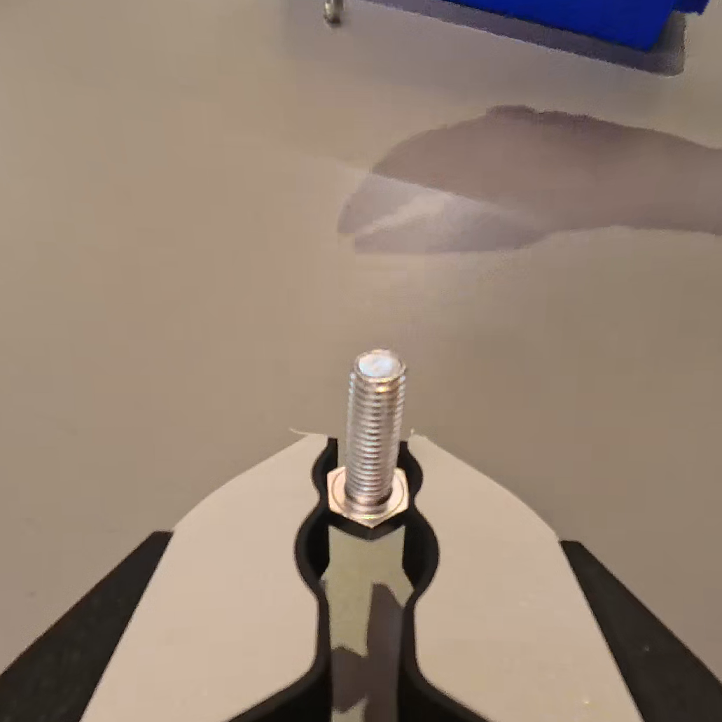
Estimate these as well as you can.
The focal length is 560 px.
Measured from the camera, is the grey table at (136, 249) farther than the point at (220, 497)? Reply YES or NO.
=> YES
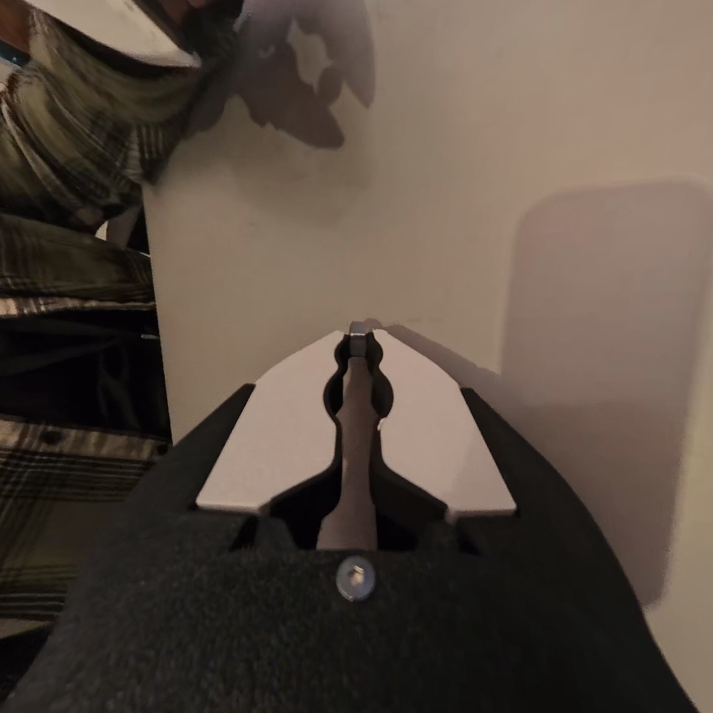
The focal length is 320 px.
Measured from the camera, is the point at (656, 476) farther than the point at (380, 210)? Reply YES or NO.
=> NO
